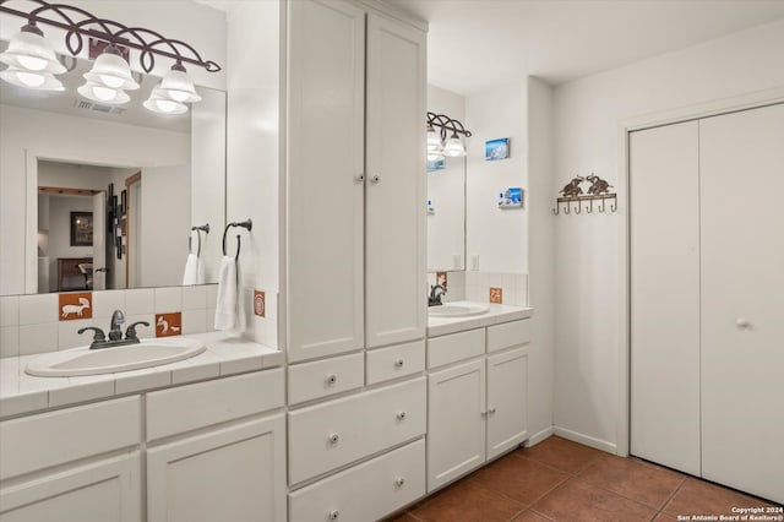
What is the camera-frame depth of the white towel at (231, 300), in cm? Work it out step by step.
Edge pixels: (233, 257), (228, 334)
Physical size across the line of sight ≈ 33.2 cm
Apparent size = √((233 - 228)² + (334 - 257)²) = 77 px
Focal length ≈ 450 px
Distance = focal length × physical size / apparent size = 450 × 33.2 / 77 = 194.0 cm
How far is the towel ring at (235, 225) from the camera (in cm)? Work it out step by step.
Edge pixels: (221, 250), (252, 220)
Physical size across the line of sight ≈ 19.1 cm
Apparent size = √((252 - 221)² + (250 - 220)²) = 43 px
Distance = focal length × physical size / apparent size = 450 × 19.1 / 43 = 199.9 cm
